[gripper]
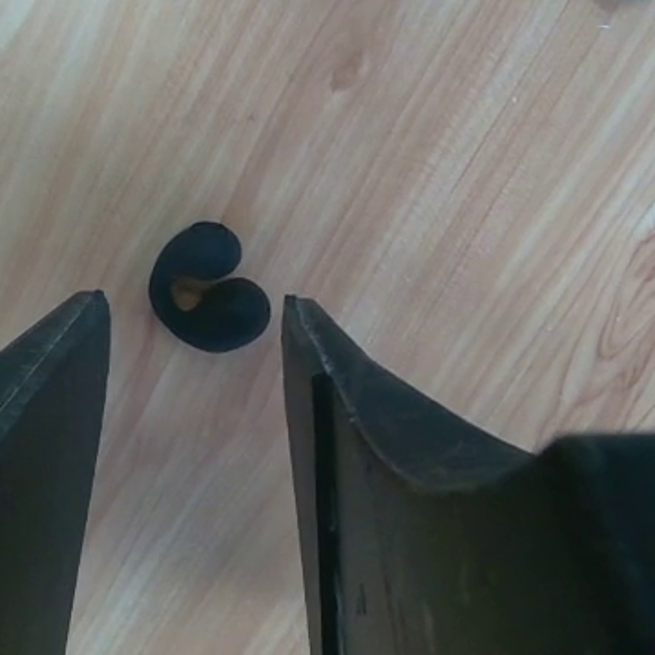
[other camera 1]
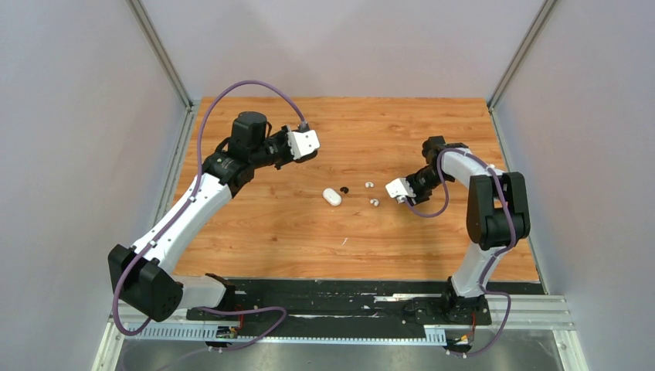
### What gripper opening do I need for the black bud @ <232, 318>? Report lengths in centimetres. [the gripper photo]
1.9 centimeters.

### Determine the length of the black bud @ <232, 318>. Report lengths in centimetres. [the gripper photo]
2.8 centimeters.

